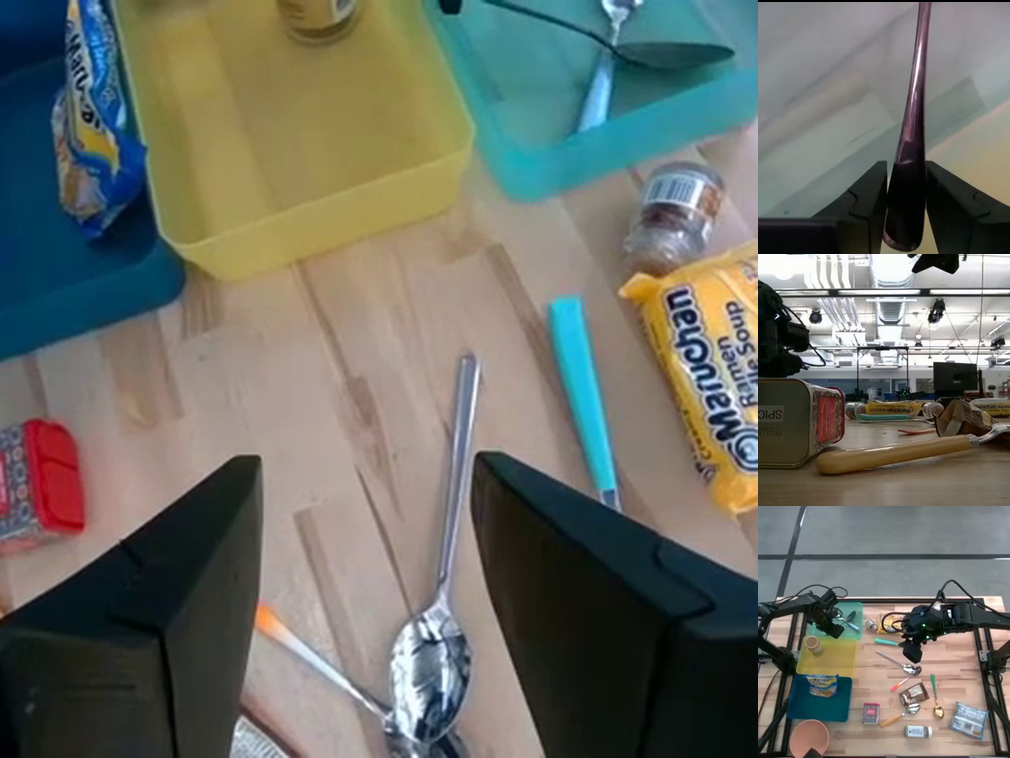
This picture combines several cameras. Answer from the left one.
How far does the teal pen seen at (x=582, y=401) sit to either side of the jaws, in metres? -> Just about 0.133 metres to the right.
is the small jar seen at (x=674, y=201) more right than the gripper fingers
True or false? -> True.
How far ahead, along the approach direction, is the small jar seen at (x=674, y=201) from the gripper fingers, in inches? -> Still 11.1 inches.
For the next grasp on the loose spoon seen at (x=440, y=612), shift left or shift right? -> Should be right.
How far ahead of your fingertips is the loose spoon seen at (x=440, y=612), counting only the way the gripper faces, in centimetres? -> Looks like 19.5 centimetres.
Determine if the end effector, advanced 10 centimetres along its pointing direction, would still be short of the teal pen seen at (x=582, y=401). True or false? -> True.
